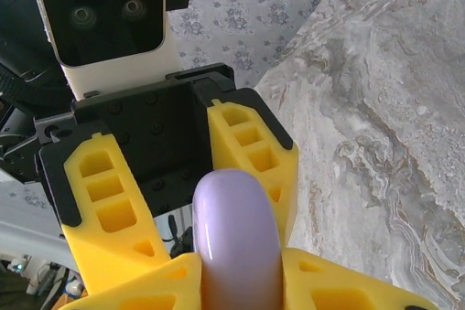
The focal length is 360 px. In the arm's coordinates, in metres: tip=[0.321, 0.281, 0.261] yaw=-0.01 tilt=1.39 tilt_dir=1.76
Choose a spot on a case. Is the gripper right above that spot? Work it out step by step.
Case: at (237, 261)
Spot straight below the gripper: (242, 269)
Offset right in the picture ≈ 0.009 m
Offset up in the picture ≈ -0.006 m (measured in the arm's xy plane; from this camera angle, the point appears above the landing spot)
Picture right, in the arm's axes = (cos(yaw), sin(yaw)) = (cos(-0.01), sin(-0.01)) = (1.000, -0.010)
Picture up, in the arm's axes = (-sin(yaw), cos(yaw)) = (0.010, 1.000)
Move = offset right × picture right + offset up × picture up = 0.009 × (1.000, -0.010) + (-0.006) × (0.010, 1.000) = (0.009, -0.006) m
Goal = tip + move = (0.321, 0.281) + (0.009, -0.006) = (0.330, 0.275) m
Length of the move = √(0.009² + (-0.006)²) = 0.011 m
Lined up (within 0.02 m)? 0.011 < 0.02, so yes
